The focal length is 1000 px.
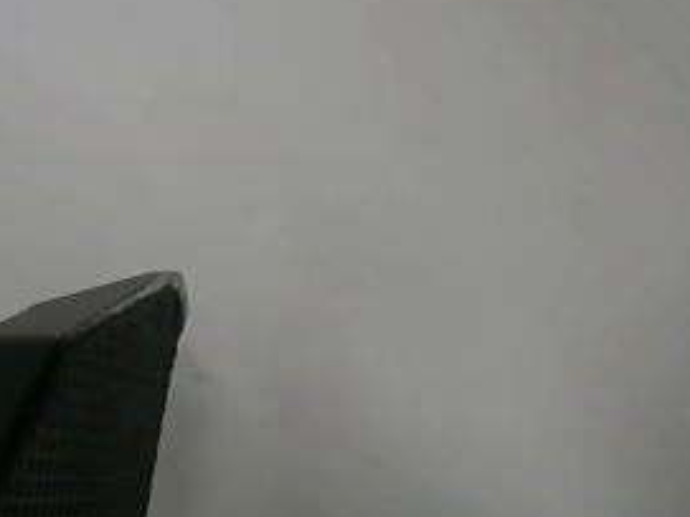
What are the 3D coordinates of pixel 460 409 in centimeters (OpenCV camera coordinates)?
(1.3, 1.7, 11.4)

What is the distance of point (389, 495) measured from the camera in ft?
0.362

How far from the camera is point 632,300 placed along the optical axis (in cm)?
11.7

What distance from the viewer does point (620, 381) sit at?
0.371 feet

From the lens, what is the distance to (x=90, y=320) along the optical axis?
0.083 m

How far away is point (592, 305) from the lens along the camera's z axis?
0.118 meters

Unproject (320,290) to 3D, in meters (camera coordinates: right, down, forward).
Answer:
(-0.003, 0.004, 0.122)

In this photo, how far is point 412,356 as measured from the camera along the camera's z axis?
11.8 cm

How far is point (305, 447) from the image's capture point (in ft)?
0.371

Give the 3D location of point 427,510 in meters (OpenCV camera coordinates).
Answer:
(0.009, 0.027, 0.110)

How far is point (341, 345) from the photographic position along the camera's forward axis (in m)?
0.119

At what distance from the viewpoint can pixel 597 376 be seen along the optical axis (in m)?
0.114
